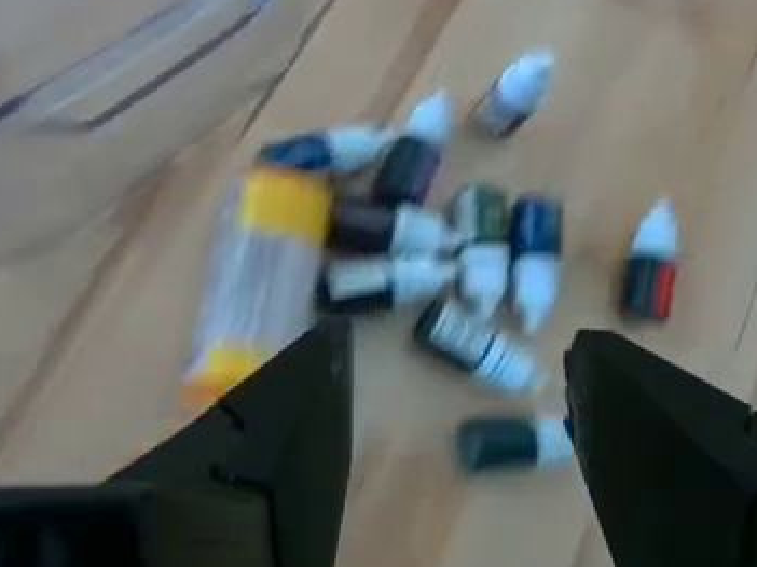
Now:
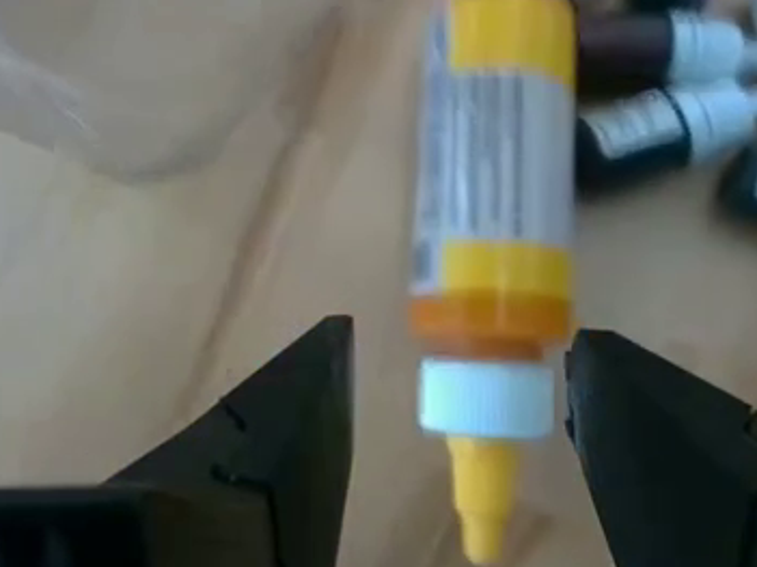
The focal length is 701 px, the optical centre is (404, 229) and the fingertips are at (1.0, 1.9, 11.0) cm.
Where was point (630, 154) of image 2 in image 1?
[350, 298]
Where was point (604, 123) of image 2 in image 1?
[337, 274]
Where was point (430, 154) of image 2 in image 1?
[213, 279]
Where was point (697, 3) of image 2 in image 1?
[416, 201]
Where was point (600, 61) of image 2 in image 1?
[344, 230]
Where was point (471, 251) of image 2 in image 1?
[227, 351]
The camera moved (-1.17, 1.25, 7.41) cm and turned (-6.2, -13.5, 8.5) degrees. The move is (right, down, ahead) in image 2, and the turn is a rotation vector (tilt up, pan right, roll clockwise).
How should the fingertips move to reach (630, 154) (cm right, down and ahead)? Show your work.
In image 1: (350, 298)
Lens distortion: small
With the camera's turn undone = (350, 298) rotated by (6.2, 13.5, -8.5) degrees = (521, 217)
Shift in x = 521 - 630 = -109 px
Pixels from centre = 521 - 404 = 117 px
Depth = (focal length · move right - pixels from centre · move ahead) / shift = (701 · (-1.17) - 117 · 7.41) / (-109) = (-820.17 - 866.97) / (-109) = -1687.14 / (-109) = 15.5 cm
Right of the camera = (x - centre x) · depth / focal length = (630 - 404) · 15.5 / 701 = 5.0 cm
Down from the camera = (y - centre y) · depth / focal length = (154 - 229) · 15.5 / 701 = -1.7 cm
Offset = (right, down, depth) - fingertips = (5.0, -1.7, 15.5) - (1.0, 1.9, 11.0) = (4.0, -3.6, 4.5) cm
Between the fingers? no
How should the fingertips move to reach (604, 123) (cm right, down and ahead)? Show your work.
In image 1: (337, 274)
Lens distortion: small
With the camera's turn undone = (337, 274) rotated by (6.2, 13.5, -8.5) degrees = (504, 195)
Shift in x = 504 - 604 = -100 px
Pixels from centre = 504 - 404 = 100 px
Depth = (focal length · move right - pixels from centre · move ahead) / shift = (701 · (-1.17) - 100 · 7.41) / (-100) = (-820.17 - 741) / (-100) = -1561.17 / (-100) = 15.6 cm
Right of the camera = (x - centre x) · depth / focal length = (604 - 404) · 15.6 / 701 = 4.5 cm
Down from the camera = (y - centre y) · depth / focal length = (123 - 229) · 15.6 / 701 = -2.4 cm
Offset = (right, down, depth) - fingertips = (4.5, -2.4, 15.6) - (1.0, 1.9, 11.0) = (3.5, -4.3, 4.6) cm
Between the fingers? no
